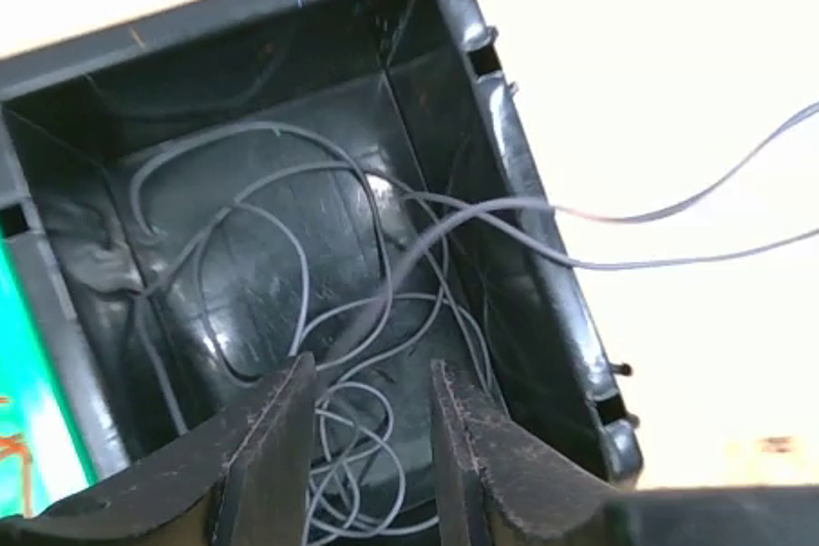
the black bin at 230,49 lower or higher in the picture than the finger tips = Higher
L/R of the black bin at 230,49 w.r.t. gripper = Left
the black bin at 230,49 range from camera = 17 centimeters
